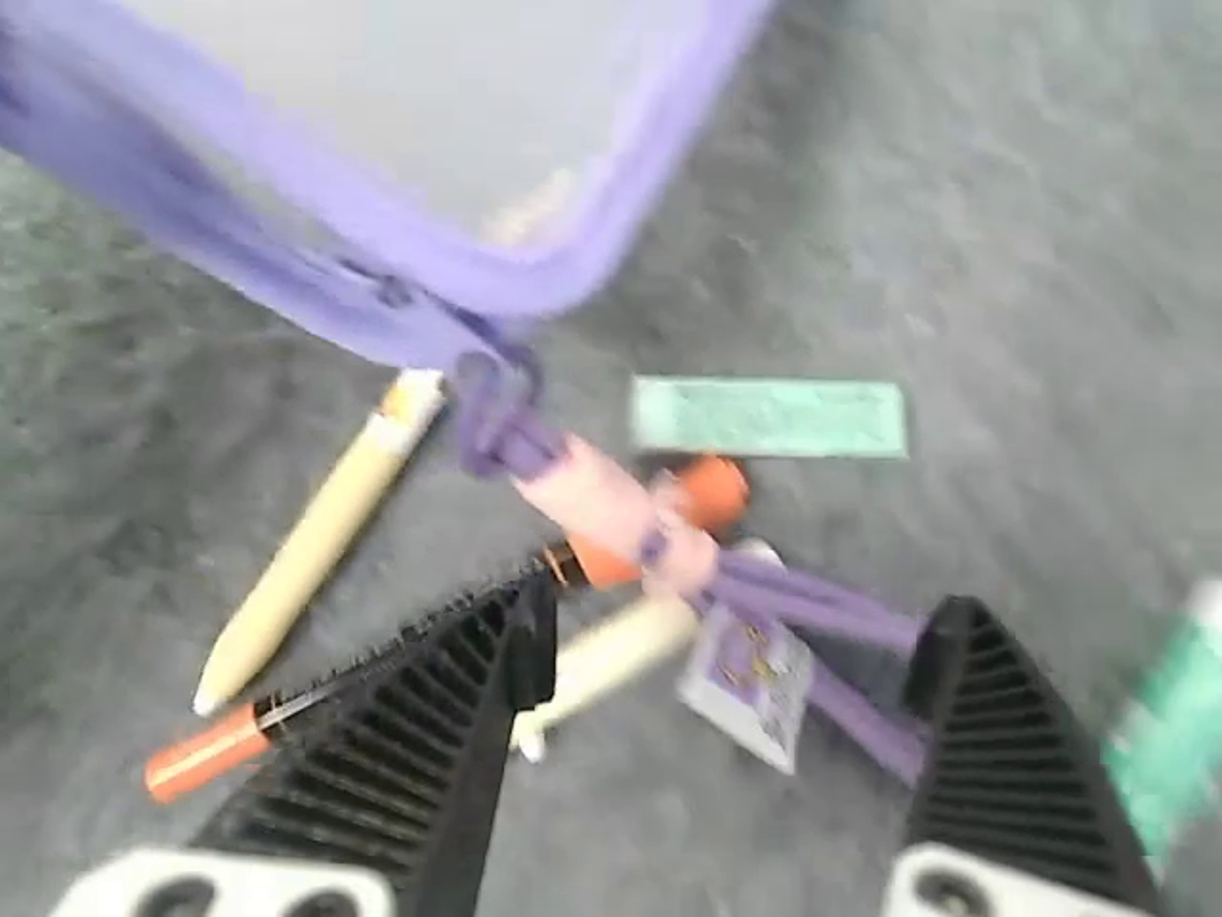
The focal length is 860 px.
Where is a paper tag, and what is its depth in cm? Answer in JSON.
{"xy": [694, 415], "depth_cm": 18.8}
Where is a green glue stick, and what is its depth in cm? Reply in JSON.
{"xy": [1165, 749], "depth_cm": 18.1}
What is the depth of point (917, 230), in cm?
21.7
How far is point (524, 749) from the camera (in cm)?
18.6
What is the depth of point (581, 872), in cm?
18.7
